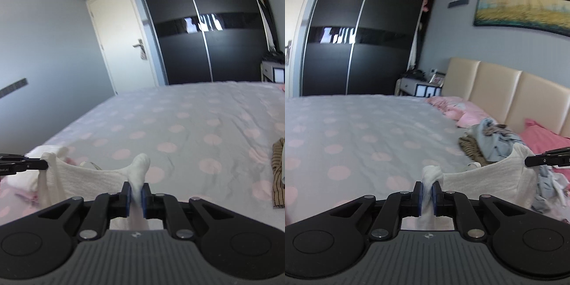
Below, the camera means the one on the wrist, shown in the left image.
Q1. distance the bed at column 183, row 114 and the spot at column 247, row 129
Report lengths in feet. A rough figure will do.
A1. About 1 ft.

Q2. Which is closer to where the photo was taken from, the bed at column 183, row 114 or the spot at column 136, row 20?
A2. The bed at column 183, row 114.

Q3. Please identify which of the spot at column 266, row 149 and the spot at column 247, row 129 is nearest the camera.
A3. The spot at column 266, row 149.

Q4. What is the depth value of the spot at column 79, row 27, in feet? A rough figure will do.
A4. About 6 ft.

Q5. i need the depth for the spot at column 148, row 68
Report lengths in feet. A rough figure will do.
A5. About 8 ft.

